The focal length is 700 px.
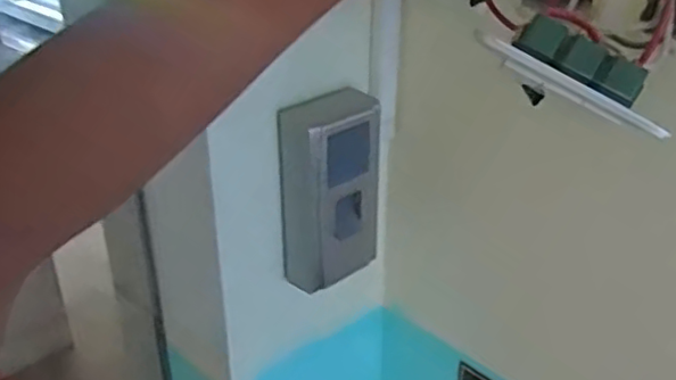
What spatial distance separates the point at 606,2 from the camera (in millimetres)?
421

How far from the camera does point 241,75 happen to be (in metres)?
0.293

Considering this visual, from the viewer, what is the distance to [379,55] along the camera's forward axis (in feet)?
1.828

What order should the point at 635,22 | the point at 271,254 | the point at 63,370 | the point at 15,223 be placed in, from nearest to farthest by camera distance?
the point at 15,223
the point at 635,22
the point at 271,254
the point at 63,370

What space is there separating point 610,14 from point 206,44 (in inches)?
10.39

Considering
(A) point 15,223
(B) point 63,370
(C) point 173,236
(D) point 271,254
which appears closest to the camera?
(A) point 15,223

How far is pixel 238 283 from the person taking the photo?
54.6cm

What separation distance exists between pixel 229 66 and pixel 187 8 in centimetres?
2.8

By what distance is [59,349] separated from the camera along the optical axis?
2.145 metres

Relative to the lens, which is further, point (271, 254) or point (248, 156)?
point (271, 254)

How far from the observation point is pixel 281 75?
0.492 metres

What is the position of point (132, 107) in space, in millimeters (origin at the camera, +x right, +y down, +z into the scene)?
(-80, -32, 274)

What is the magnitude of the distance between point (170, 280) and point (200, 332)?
6.1 centimetres

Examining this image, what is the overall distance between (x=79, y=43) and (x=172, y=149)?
0.183ft

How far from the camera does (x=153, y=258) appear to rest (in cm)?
61.9

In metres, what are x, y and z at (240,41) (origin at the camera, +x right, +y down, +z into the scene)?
(-0.039, -0.059, 0.279)

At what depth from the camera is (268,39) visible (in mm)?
286

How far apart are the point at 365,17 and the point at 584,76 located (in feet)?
0.676

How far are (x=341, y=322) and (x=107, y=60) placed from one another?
1.405 ft

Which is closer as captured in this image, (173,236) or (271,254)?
(271,254)

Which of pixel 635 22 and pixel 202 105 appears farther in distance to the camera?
pixel 635 22

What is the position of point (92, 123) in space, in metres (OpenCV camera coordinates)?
(-0.095, -0.026, 0.271)

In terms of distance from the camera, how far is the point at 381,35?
547 millimetres
